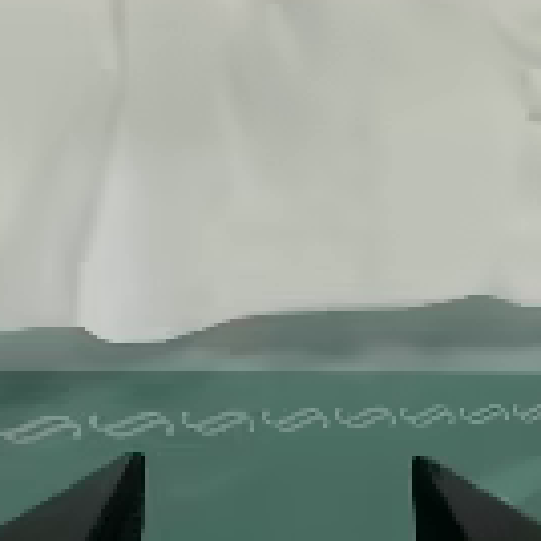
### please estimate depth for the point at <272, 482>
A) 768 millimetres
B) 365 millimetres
B

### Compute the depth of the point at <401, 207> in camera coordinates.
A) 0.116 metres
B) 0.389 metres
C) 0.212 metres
B

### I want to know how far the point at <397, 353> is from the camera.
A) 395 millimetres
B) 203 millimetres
A

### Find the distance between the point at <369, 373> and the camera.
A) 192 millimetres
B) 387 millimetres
B

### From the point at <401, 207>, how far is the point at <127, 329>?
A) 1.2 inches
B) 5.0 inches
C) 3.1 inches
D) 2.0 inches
B

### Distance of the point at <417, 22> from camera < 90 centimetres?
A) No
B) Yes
B

